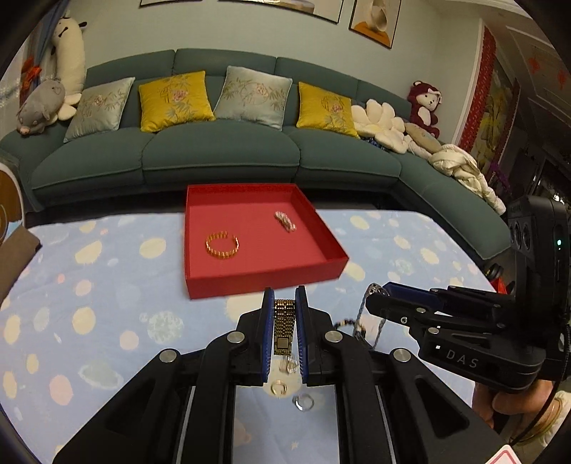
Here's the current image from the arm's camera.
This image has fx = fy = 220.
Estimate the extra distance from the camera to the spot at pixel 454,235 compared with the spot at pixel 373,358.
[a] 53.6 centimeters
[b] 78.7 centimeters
[b] 78.7 centimeters
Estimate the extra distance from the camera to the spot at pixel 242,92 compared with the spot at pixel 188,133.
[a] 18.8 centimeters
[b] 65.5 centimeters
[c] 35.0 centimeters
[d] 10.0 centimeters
[a] 18.8 centimeters
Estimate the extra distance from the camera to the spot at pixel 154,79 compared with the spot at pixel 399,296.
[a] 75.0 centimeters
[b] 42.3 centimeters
[a] 75.0 centimeters
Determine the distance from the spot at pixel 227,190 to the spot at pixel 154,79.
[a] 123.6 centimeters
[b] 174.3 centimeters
[a] 123.6 centimeters
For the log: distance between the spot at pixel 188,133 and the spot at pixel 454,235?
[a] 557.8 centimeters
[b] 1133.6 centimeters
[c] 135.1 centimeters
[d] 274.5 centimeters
[c] 135.1 centimeters
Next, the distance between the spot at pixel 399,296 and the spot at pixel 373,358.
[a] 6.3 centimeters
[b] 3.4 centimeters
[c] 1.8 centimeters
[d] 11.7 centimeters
[d] 11.7 centimeters
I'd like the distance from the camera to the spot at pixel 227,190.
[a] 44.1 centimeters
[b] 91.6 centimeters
[a] 44.1 centimeters
